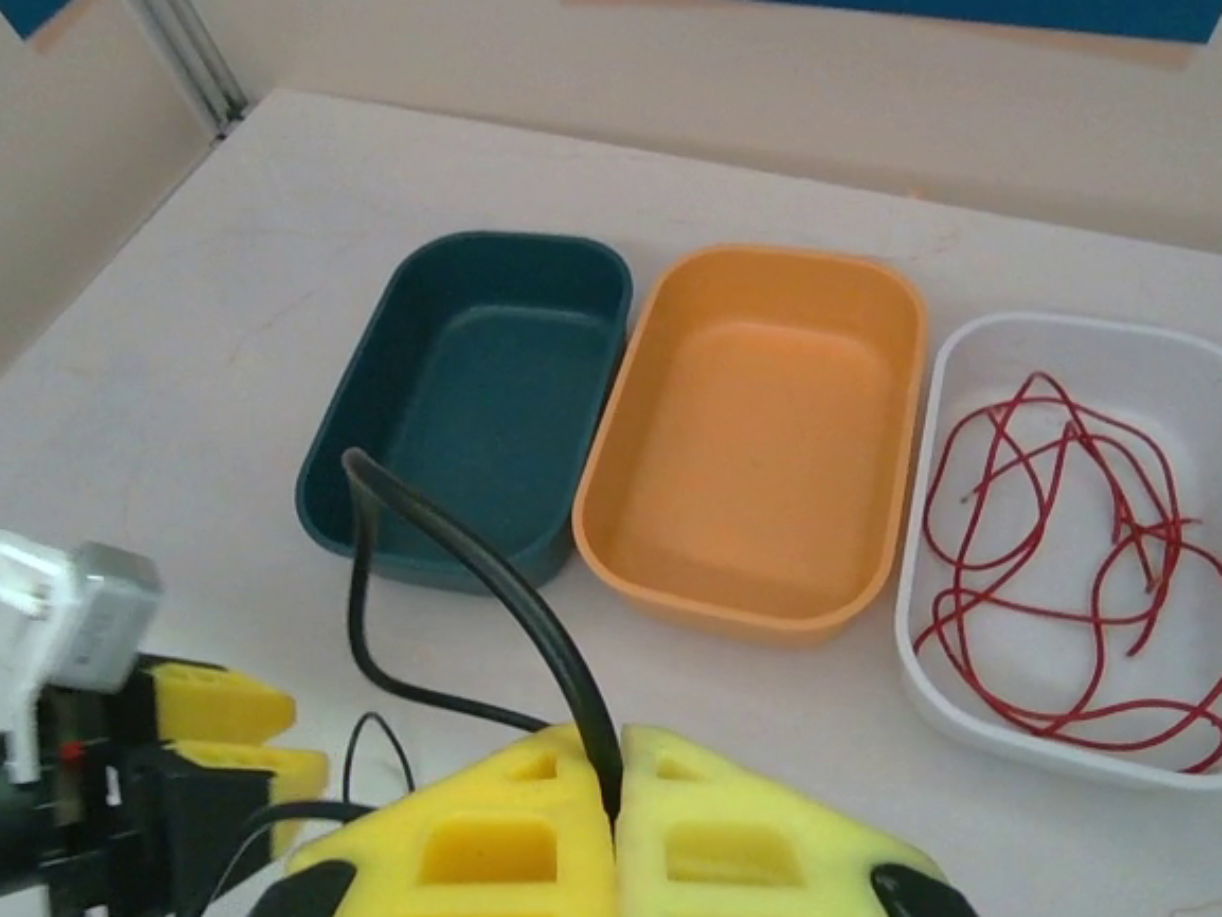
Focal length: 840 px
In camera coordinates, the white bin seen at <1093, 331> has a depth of 45.5 cm.
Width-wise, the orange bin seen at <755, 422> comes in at 16.5 cm.
